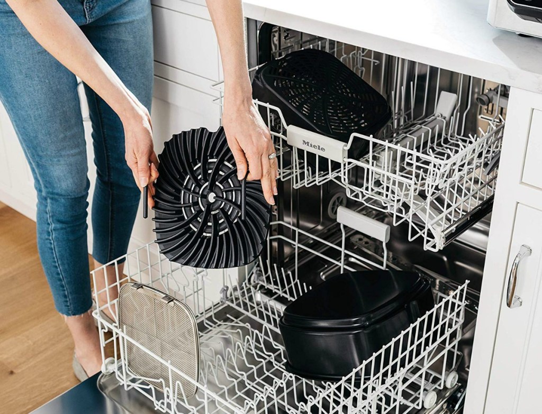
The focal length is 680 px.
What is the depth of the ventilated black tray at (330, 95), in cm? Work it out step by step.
Endpoints: (271, 59), (369, 136)
Real size ≈ 23.6 cm
Apparent size = √((369 - 271)² + (136 - 59)²) = 125 px
Distance from the camera = focal length × real size / apparent size = 680 × 23.6 / 125 = 128.4 cm
